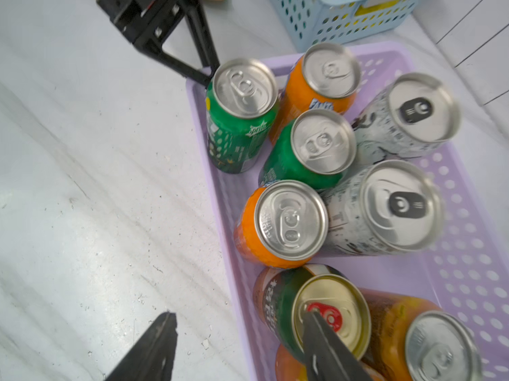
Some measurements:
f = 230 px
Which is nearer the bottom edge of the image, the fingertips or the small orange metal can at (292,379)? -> the small orange metal can at (292,379)
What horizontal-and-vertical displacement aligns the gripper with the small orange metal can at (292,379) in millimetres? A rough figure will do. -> right by 38; down by 101
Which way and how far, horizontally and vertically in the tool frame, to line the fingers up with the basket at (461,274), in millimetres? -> right by 251; down by 103
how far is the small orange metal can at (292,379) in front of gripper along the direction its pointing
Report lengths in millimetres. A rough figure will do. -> 31
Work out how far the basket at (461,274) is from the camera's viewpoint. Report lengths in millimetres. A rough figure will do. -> 258
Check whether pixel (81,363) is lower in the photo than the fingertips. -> yes
